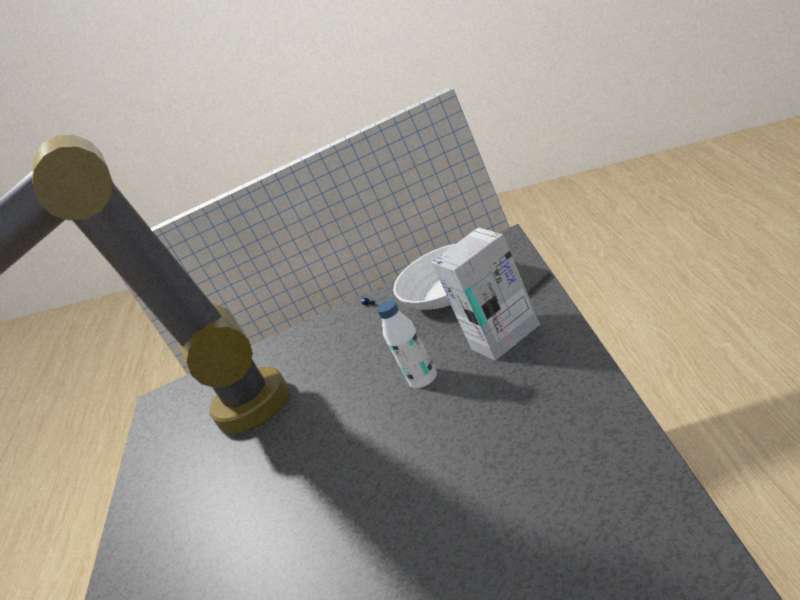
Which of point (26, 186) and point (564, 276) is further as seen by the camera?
point (564, 276)

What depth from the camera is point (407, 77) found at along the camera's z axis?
372.3cm

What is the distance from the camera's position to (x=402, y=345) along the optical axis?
1230mm

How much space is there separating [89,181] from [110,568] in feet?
1.839

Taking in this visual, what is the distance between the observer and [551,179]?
3.830 m

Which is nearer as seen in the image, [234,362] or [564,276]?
[234,362]

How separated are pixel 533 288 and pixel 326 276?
682mm

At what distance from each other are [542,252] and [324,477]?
227.8 cm

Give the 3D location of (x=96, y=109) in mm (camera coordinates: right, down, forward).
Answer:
(-1561, -980, 4278)

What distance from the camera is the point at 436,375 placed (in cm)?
127.8

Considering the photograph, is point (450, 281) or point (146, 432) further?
point (146, 432)

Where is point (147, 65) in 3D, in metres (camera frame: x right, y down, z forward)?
(-1.228, -1.140, 4.044)

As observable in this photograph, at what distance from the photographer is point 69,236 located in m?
4.862

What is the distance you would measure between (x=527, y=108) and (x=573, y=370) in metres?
2.698

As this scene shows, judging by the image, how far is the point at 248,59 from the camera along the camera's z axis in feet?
12.731

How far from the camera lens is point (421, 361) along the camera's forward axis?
4.103 feet

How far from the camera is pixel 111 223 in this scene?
1202mm
